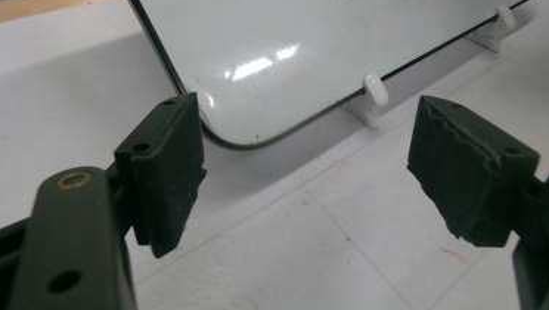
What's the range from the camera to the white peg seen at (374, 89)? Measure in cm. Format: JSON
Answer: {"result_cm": 20.5}
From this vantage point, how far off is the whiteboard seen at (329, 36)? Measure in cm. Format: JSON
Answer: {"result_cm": 19.9}
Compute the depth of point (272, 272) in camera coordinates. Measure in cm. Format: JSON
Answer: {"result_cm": 16.4}
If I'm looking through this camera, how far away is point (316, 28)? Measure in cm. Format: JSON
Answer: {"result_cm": 19.5}
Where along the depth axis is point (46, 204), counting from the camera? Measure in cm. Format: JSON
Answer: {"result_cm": 6.9}
